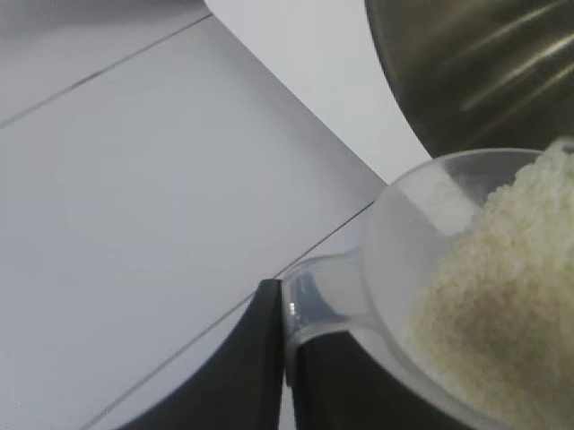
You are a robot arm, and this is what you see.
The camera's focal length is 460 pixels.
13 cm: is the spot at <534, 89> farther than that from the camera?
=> yep
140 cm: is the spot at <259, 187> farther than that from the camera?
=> nope
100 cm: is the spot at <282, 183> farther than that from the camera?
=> nope
